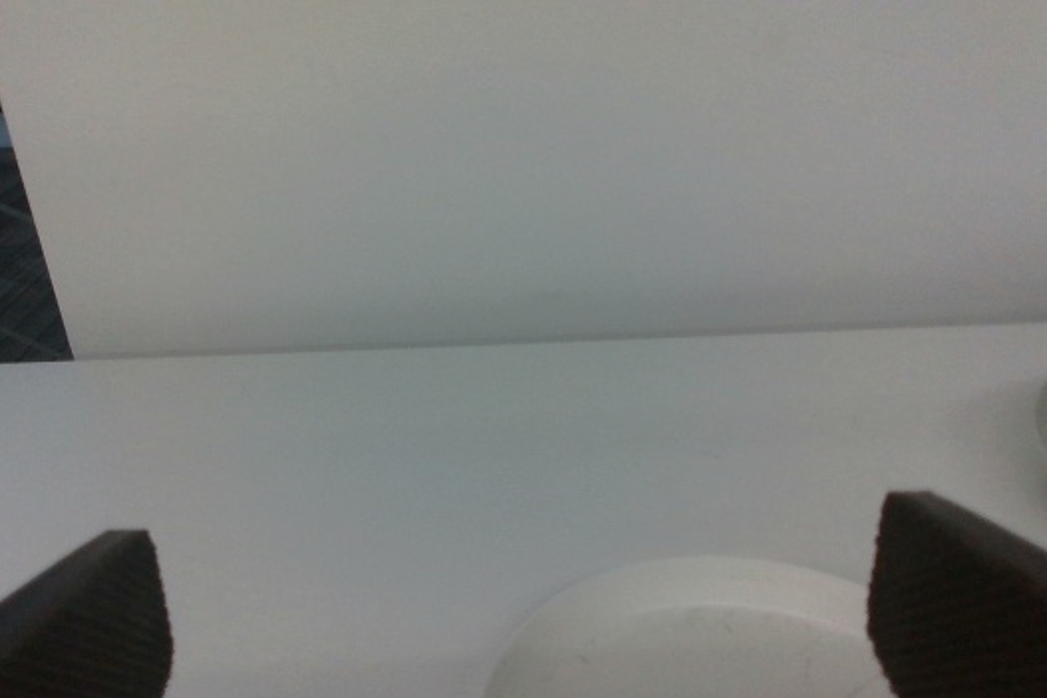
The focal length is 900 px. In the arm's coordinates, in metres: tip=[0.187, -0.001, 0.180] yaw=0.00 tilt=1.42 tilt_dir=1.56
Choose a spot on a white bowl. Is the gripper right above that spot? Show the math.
White bowl: at (701, 641)
Where the gripper would land: below the image
Gap right in the image: about 0.085 m
Gap up in the image: about 0.161 m
Image right, in the arm's axes = (cos(yaw), sin(yaw)) = (cos(0.00), sin(0.00)) = (1.000, 0.000)
Image up, in the arm's axes = (-sin(yaw), cos(yaw)) = (0.000, 1.000)
Move = gap right * image right + gap up * image up = 0.085 * (1.000, 0.000) + 0.161 * (0.000, 1.000) = (0.085, 0.161) m
Target = tip + move = (0.187, -0.001) + (0.085, 0.161) = (0.272, 0.160) m
Length of the move = sqrt(0.085^2 + 0.161^2) = 0.182 m
Lined up (within 0.02 m)? 0.182 >= 0.02, so no
